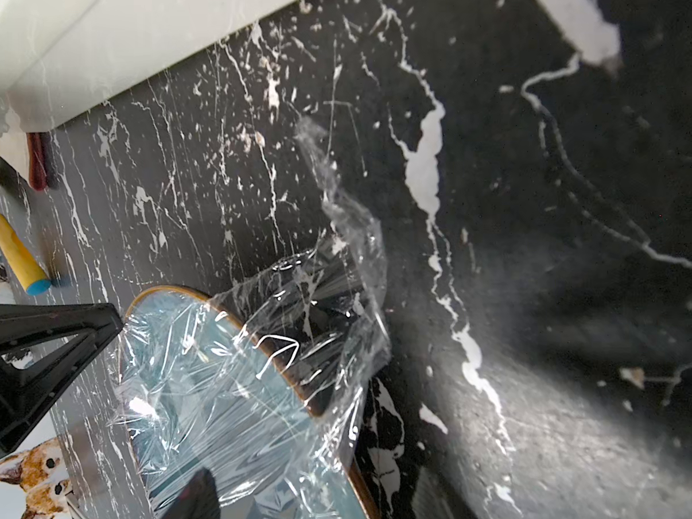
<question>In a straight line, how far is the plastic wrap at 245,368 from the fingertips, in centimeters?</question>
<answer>roughly 9.3 cm</answer>
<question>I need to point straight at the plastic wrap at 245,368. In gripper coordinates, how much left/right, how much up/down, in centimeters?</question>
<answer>3.5 cm left, 3.2 cm down</answer>
